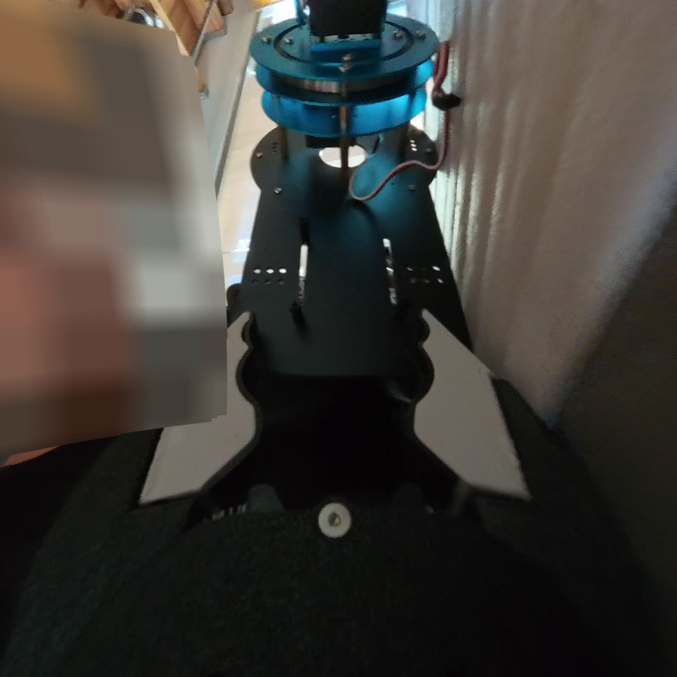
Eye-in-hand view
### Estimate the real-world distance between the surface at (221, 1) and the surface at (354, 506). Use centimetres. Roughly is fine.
566 cm.

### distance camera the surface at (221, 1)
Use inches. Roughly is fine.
139 in.

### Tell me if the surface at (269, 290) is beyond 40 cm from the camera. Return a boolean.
False

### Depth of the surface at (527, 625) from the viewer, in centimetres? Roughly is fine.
4 cm.

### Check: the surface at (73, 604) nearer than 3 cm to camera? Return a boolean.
False

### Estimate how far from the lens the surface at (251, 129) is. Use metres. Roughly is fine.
2.80 m.

